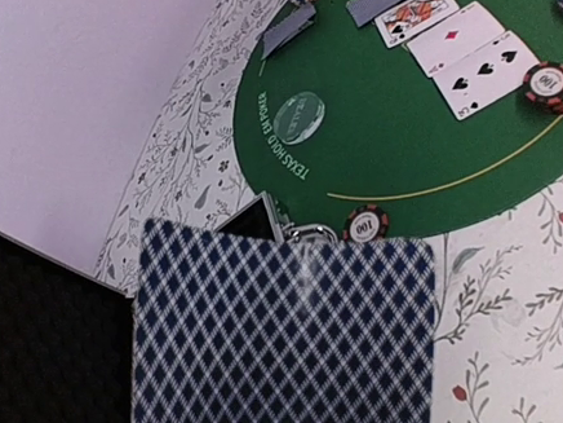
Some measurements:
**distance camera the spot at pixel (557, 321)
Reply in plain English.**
The spot at pixel (557, 321) sits about 22.6cm away.

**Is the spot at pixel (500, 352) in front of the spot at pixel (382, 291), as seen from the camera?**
Nope.

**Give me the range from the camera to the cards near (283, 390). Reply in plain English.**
It's about 7.1cm away.

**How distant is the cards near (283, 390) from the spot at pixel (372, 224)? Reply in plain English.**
It's about 28.0cm.

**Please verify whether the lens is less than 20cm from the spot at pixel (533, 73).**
Nope.

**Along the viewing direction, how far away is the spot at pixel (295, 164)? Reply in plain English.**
Roughly 43.2cm.

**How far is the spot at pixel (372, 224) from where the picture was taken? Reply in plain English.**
Roughly 34.0cm.

